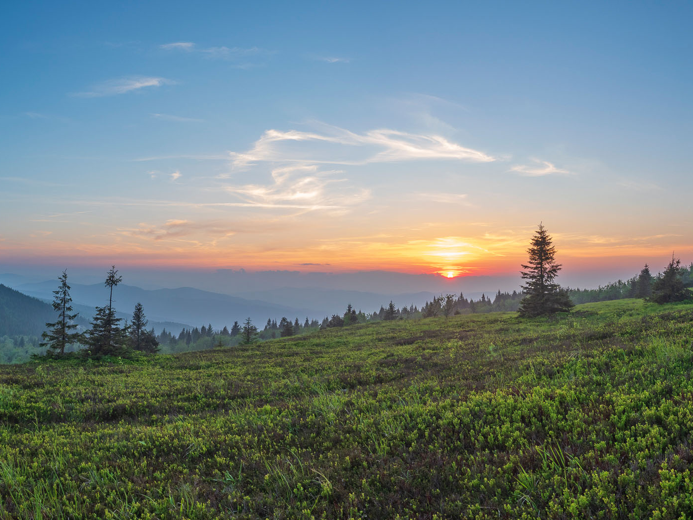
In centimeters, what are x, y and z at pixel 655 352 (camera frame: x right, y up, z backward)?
(829, -250, -1013)

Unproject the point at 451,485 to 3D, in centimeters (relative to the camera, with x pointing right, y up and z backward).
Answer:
(143, -308, -517)

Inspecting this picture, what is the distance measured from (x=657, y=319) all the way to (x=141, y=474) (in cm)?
2221

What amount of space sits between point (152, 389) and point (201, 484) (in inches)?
417

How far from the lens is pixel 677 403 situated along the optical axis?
21.3 ft

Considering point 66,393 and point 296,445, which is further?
point 66,393

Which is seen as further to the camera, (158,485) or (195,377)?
(195,377)

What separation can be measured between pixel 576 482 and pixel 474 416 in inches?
102

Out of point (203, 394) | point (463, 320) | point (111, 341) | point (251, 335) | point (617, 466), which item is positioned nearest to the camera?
point (617, 466)

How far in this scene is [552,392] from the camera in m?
7.68

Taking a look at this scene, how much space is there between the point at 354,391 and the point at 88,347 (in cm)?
3016

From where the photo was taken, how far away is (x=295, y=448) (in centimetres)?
699

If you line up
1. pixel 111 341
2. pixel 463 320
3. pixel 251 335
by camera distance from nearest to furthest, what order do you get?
pixel 111 341 < pixel 463 320 < pixel 251 335

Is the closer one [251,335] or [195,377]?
[195,377]

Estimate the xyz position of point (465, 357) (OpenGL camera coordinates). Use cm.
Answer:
(514, -424, -1637)

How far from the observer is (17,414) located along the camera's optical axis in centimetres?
1086

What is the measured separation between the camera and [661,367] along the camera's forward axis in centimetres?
852

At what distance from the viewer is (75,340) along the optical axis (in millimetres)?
32824

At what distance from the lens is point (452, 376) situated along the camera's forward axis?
12229 millimetres

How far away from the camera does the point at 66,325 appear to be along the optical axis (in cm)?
3517

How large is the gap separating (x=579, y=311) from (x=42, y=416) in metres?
46.6

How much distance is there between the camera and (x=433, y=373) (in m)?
13.6

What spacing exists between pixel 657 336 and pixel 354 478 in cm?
1264
